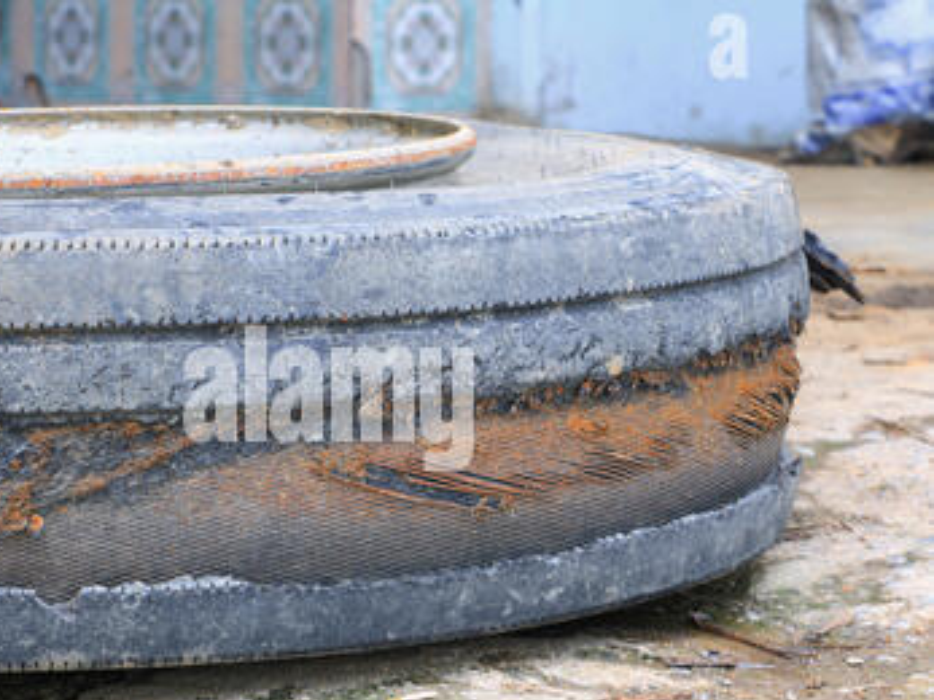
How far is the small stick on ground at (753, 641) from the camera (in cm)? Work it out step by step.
Opposite edges: (689, 614), (805, 657)
Physical size ≈ 6.5 cm
Size in the image = √((805 − 689)² + (657 − 614)²) = 124 px
Focal length ≈ 3020 px
Distance from the camera = focal length × physical size / size in the image = 3020 × 6.5 / 124 = 158.3 cm
